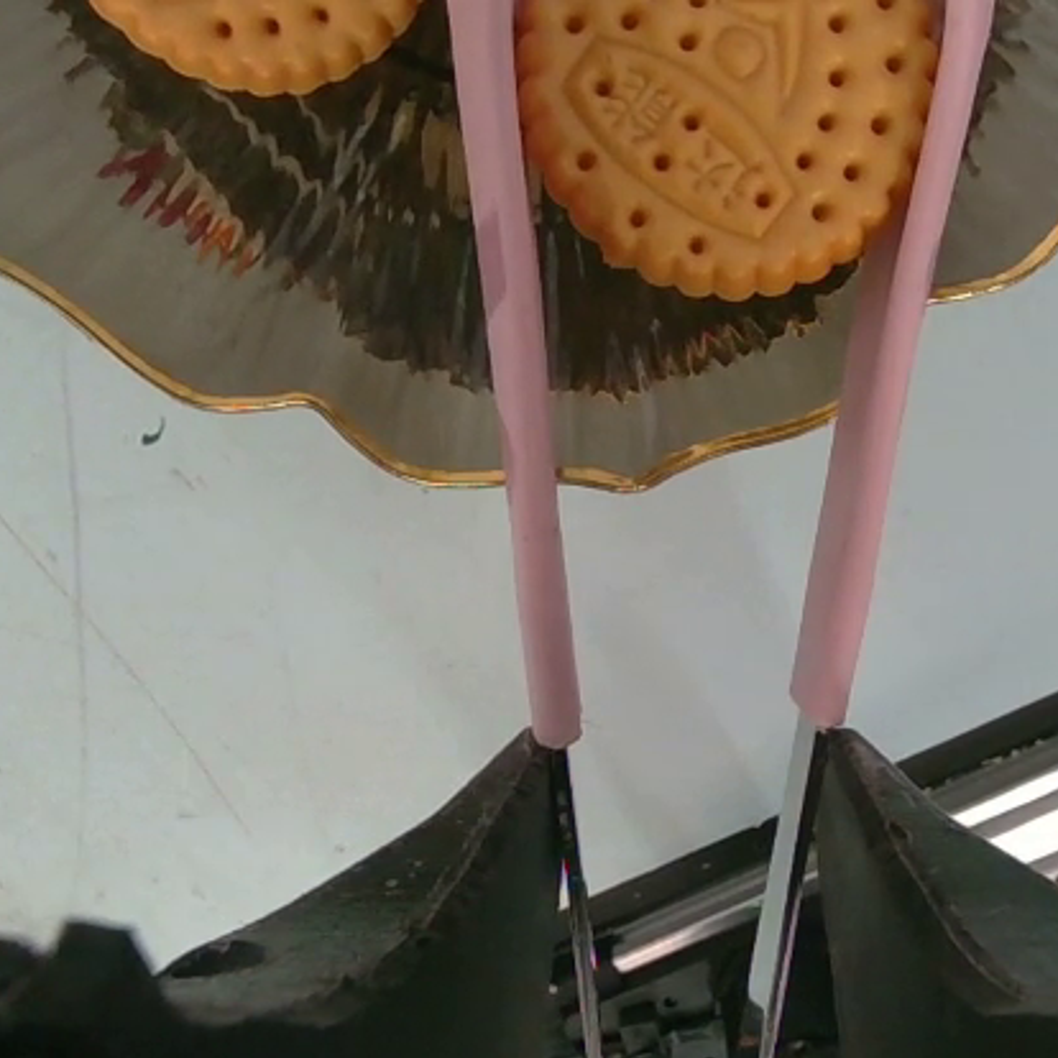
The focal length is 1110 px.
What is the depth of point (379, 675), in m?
0.436
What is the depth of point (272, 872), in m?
0.468
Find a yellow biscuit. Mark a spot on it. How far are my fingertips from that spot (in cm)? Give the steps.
Where the fingertips would meet: pixel (686, 748), depth: about 14.9 cm
Yellow biscuit: pixel (724, 113), depth: about 11.1 cm
Forward = object depth - fingertip depth = 11.1 - 14.9 = -3.8 cm
Right of the fingertips: about 0.4 cm
Down from the fingertips: about -6.8 cm
Straight-line distance = sqrt(forward^2 + right^2 + down^2) = sqrt((-3.8)^2 + 0.4^2 + (-6.8)^2) = 7.8 cm
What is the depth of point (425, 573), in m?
0.421
